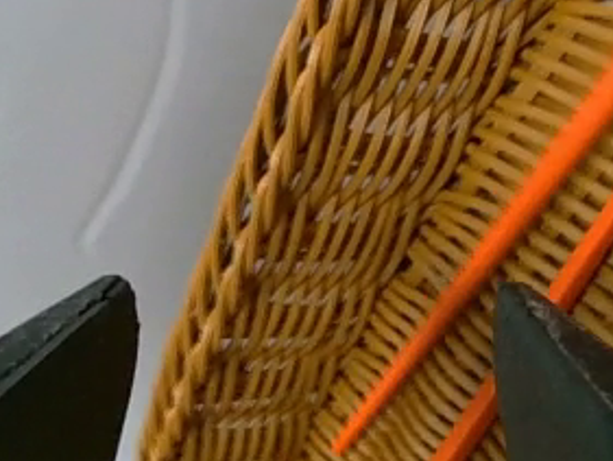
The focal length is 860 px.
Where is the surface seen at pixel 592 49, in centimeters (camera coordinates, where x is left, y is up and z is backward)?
(-6.6, 4.2, -19.3)

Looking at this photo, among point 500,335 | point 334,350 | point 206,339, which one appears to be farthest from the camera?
point 334,350

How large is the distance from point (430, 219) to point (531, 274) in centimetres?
3.6

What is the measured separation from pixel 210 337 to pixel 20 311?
2.54 inches

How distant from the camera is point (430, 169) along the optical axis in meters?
0.223

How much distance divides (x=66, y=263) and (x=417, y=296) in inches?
4.11

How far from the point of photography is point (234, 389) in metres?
0.255

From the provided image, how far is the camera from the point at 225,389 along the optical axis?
0.253 meters

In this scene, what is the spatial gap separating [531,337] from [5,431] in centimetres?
6.7

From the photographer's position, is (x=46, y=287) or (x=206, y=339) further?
(x=46, y=287)

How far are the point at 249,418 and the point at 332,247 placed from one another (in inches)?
2.61

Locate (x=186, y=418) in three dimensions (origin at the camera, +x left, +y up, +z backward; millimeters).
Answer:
(35, -54, -253)

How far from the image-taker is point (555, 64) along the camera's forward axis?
0.200 m

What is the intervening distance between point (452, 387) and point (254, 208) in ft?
0.238

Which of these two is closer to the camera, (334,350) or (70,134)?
(70,134)

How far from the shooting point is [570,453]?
0.313ft

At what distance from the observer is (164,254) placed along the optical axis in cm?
27.3

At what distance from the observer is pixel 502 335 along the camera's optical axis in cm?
13.8

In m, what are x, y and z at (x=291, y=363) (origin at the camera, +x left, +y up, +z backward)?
(0.004, -0.039, -0.256)

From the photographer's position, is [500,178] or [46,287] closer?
[500,178]

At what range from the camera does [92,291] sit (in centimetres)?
13.7

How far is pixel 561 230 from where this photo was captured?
200 mm

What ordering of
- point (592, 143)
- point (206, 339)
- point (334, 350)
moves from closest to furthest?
point (592, 143)
point (206, 339)
point (334, 350)
